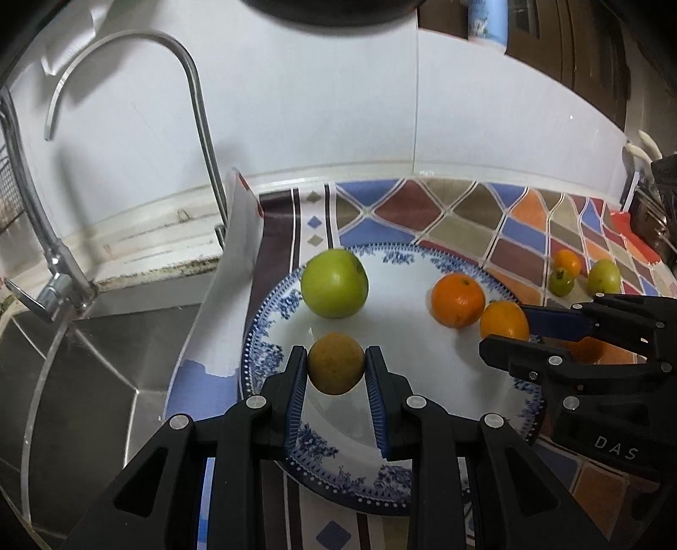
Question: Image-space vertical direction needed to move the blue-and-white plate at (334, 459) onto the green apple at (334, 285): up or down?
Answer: Up

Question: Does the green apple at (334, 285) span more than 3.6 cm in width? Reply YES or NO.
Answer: YES

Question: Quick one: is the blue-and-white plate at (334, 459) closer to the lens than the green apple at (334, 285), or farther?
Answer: Closer

